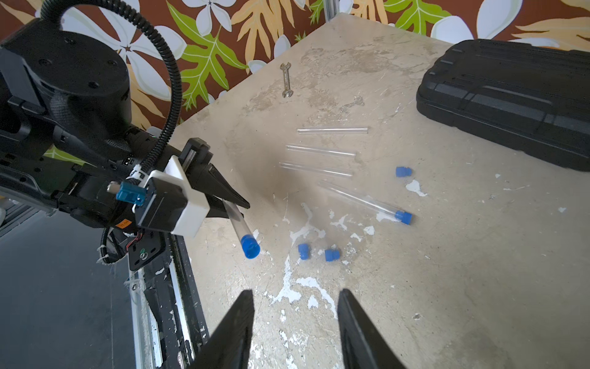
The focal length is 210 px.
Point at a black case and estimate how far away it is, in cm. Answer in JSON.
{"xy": [509, 91], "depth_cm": 28.8}
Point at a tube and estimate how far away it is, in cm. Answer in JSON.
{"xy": [289, 165], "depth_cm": 42.4}
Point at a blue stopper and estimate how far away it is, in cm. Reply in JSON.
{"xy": [250, 246], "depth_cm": 21.0}
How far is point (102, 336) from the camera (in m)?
0.350
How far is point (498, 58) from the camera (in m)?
0.321
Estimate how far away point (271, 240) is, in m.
0.353
